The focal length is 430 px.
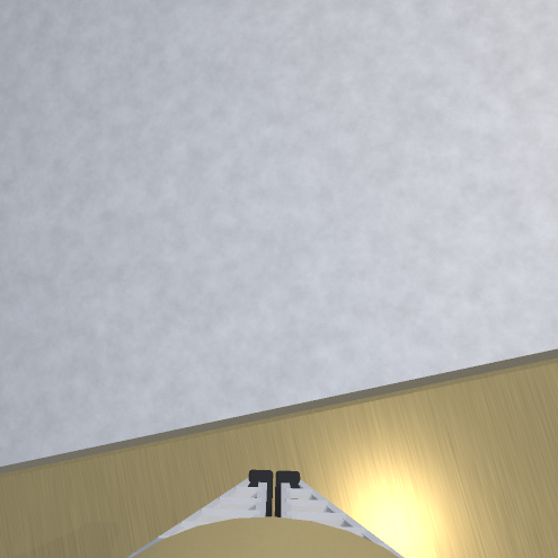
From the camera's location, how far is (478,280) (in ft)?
3.661

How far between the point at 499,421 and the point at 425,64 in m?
1.211

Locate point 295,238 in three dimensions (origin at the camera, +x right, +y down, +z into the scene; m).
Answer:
(0.048, -0.115, 1.212)

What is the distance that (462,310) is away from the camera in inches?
43.99

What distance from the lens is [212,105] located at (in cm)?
129.2

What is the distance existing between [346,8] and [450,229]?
715 millimetres

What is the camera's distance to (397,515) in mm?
223

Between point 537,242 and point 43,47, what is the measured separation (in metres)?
1.639

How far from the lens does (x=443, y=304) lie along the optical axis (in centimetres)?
112.7

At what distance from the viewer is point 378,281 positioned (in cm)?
116.2

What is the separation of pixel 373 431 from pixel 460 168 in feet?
3.550

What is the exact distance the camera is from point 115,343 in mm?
1288

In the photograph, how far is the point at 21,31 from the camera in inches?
56.88

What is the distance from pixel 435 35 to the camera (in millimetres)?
1184

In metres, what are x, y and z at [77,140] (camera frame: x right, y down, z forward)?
(-0.651, -0.448, 1.369)

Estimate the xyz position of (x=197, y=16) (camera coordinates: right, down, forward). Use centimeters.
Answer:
(-25.5, -82.6, 132.5)

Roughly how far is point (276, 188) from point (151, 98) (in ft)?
1.668
